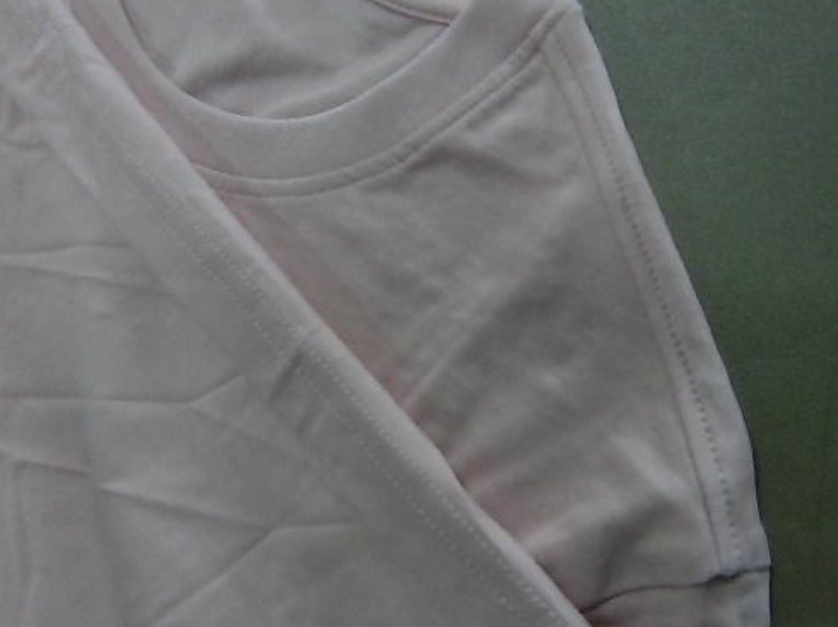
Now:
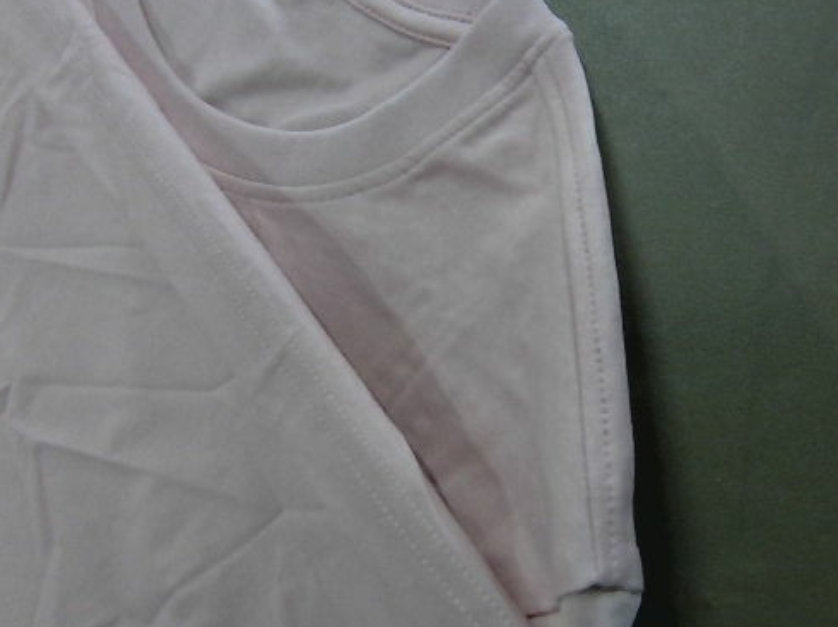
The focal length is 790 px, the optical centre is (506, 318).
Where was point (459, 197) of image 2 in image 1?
[461, 185]
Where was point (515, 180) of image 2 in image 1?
[529, 168]
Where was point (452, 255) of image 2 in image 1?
[455, 249]
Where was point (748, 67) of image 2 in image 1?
[775, 34]
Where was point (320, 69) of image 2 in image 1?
[308, 52]
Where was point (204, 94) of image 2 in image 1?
[183, 84]
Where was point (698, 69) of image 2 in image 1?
[720, 38]
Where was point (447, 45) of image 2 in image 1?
[444, 21]
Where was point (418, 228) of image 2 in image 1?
[417, 220]
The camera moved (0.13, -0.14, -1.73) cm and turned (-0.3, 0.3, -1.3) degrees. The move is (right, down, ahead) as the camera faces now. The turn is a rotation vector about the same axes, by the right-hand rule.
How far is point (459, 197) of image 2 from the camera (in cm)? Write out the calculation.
Same point in image 1: (461, 185)
Lens distortion: small
Corrected for the turn = (461, 185) rotated by (0.3, -0.3, 1.3) degrees = (460, 180)
Parallax in y = 180 − 197 = -17 px
Pixels from centre = 180 − 318 = -138 px
Depth = (focal length × move down − pixels from centre × move ahead) ÷ parallax = (790 × (-0.14) − (-138) × (-1.73)) ÷ (-17) = (-110.6 − 238.74) ÷ (-17) = -349.34 ÷ (-17) = 20.5 cm
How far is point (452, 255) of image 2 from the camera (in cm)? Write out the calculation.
Same point in image 1: (455, 249)
Lens distortion: small
Corrected for the turn = (455, 249) rotated by (0.3, -0.3, 1.3) degrees = (452, 244)
Parallax in y = 244 − 255 = -11 px
Pixels from centre = 244 − 318 = -74 px
Depth = (focal length × move down − pixels from centre × move ahead) ÷ parallax = (790 × (-0.14) − (-74) × (-1.73)) ÷ (-11) = (-110.6 − 128.02) ÷ (-11) = -238.62 ÷ (-11) = 21.7 cm
